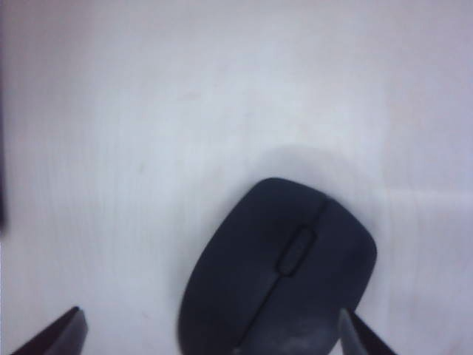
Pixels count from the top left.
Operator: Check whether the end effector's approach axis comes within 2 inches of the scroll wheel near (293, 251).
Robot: Yes
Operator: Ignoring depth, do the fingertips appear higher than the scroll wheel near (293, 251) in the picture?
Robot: No
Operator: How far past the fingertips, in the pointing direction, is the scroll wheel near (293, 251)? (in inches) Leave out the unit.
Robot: 1.1
